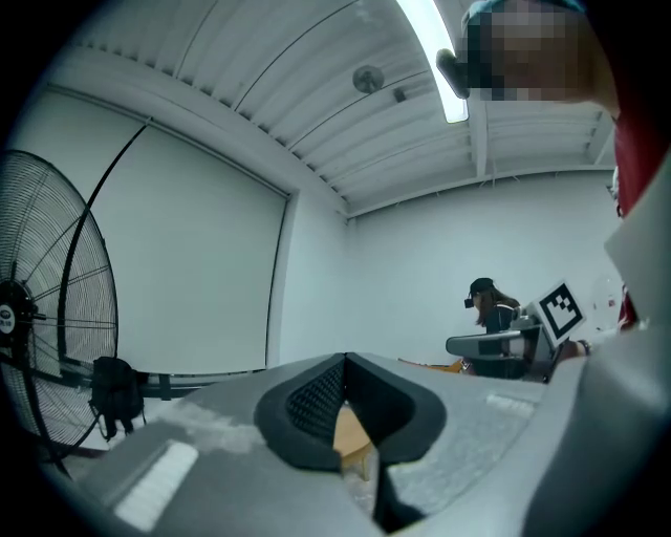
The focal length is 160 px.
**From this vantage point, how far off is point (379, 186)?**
Maybe 1969 mm.

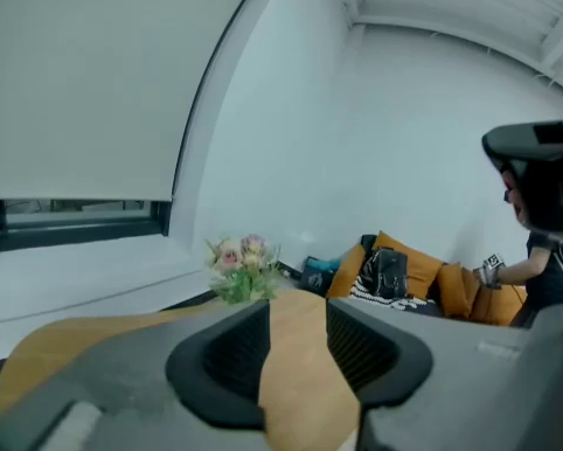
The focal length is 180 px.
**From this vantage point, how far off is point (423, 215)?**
Maybe 1119 mm.

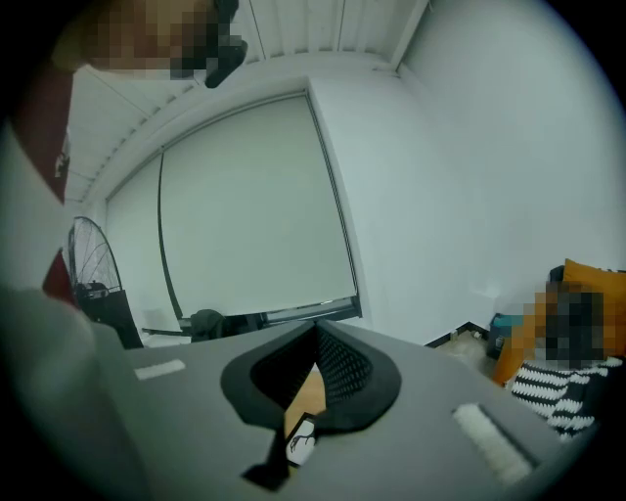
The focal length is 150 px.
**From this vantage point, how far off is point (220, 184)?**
Maybe 1078 mm.

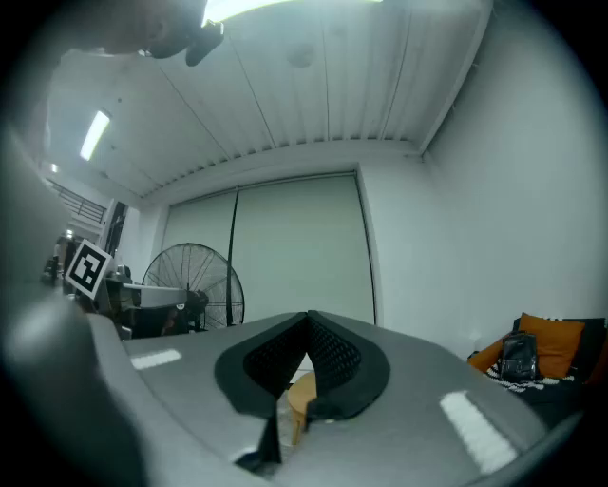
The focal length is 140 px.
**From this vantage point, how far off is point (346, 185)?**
Maybe 1775 mm.

